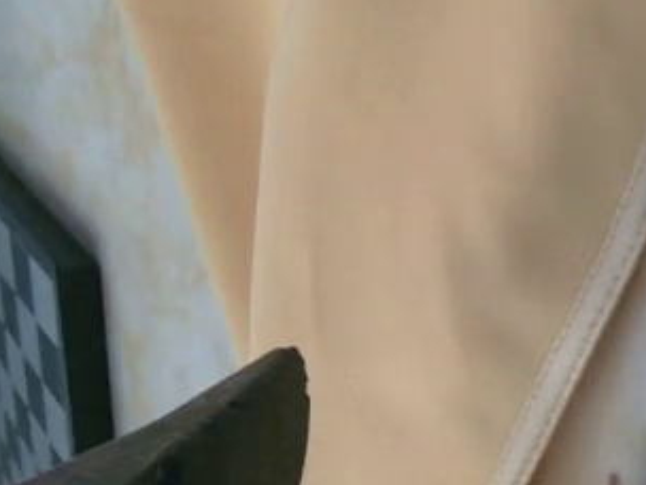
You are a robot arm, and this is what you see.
Input: If you measured from the camera, would the spot at pixel (x=20, y=456) or the spot at pixel (x=585, y=164) be closer?
Output: The spot at pixel (x=585, y=164)
Input: What's the depth of the spot at pixel (x=86, y=37) in this frame, in cm?
Output: 42.7 centimetres
Input: Tell me how far into the scene the spot at pixel (x=355, y=279) sits, measured from the camera. Measure in cm.
Output: 20.7 centimetres
Input: depth from camera for the spot at pixel (x=434, y=471)
Measure in cm.
Output: 19.9 centimetres
Input: What's the distance between the spot at pixel (x=434, y=471) and the spot at pixel (x=266, y=232), in cm?
Output: 6.8 centimetres
Input: Quick one: depth of the spot at pixel (x=266, y=232), in cm?
Output: 22.5 centimetres
Input: Tell me if the spot at pixel (x=302, y=162) is nearer to the camera than 39 centimetres.
Output: Yes
